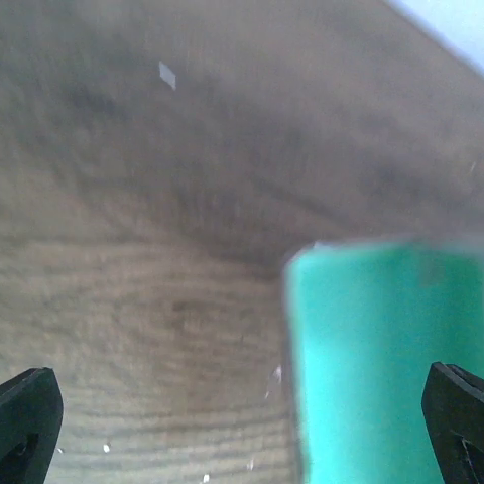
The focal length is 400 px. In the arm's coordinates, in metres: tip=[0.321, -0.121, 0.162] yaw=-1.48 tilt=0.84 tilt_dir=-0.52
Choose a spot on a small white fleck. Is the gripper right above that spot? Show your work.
Small white fleck: pixel (167, 75)
Where the gripper would land: (93, 359)
Offset right in the image ~ 0.037 m
Offset up in the image ~ 0.199 m
Image right, in the arm's axes = (cos(yaw), sin(yaw)) = (cos(-1.48), sin(-1.48)) = (0.091, -0.996)
Image up, in the arm's axes = (-sin(yaw), cos(yaw)) = (0.996, 0.091)
Move = offset right * image right + offset up * image up = 0.037 * (0.091, -0.996) + 0.199 * (0.996, 0.091) = (0.202, -0.019) m
Goal = tip + move = (0.321, -0.121) + (0.202, -0.019) = (0.523, -0.140) m
Length of the move = sqrt(0.202**2 + (-0.019)**2) = 0.203 m
Lined up (within 0.02 m)? 0.203 >= 0.02, so no
